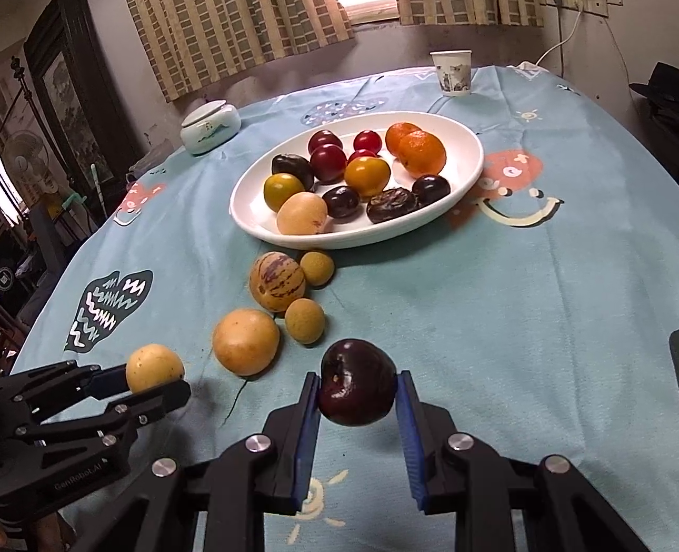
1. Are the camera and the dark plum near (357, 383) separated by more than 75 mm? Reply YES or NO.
YES
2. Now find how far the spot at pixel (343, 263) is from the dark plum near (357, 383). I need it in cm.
roughly 14.6 cm
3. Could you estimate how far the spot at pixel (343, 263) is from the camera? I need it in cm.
roughly 25.1 cm
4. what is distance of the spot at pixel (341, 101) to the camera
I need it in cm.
roughly 57.4 cm
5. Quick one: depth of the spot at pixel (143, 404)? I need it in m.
roughly 0.138 m
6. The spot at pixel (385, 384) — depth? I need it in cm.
roughly 11.7 cm
